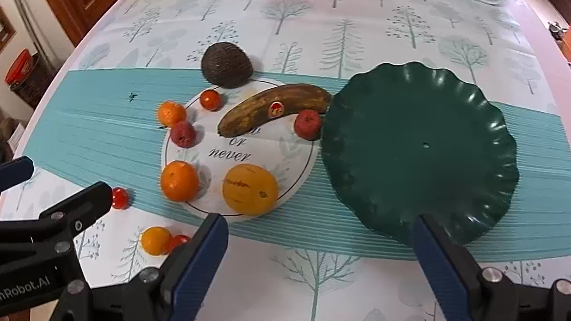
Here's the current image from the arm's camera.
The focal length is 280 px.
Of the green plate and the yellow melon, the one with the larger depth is the green plate.
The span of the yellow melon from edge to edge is 6 cm.
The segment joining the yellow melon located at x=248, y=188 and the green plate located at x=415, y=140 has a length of 20 cm.
